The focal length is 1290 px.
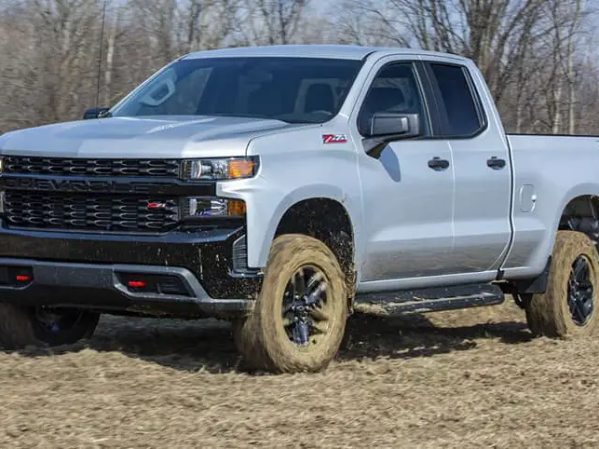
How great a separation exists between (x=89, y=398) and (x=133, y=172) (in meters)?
1.22

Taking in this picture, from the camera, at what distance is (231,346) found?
8.33 m

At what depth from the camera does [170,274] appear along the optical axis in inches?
257

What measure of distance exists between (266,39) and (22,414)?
1993 cm

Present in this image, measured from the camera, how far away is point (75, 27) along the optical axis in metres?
21.0

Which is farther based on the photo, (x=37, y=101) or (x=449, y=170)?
(x=37, y=101)

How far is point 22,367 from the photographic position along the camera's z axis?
6.88 meters

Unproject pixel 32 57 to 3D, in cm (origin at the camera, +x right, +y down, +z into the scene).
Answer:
(-430, -269, 2066)

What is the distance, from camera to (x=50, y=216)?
6.89 meters

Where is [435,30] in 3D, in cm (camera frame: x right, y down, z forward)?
(228, -326, 2179)

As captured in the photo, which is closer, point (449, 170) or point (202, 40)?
point (449, 170)

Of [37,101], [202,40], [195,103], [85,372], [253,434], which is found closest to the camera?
[253,434]

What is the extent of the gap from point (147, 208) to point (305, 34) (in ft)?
66.1

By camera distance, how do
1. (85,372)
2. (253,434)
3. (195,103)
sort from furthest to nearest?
(195,103) > (85,372) > (253,434)

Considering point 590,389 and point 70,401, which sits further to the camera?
point 590,389

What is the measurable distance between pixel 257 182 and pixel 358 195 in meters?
0.88

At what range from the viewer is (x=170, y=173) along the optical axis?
6.53 meters

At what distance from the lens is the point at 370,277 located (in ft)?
25.1

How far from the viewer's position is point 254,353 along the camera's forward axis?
6816 mm

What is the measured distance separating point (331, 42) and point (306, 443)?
1973 cm

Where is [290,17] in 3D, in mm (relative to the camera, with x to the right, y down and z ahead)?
(-188, -4181, 26071)

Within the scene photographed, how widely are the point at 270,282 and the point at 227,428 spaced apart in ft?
4.27

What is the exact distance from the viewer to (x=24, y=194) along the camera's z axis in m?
7.00
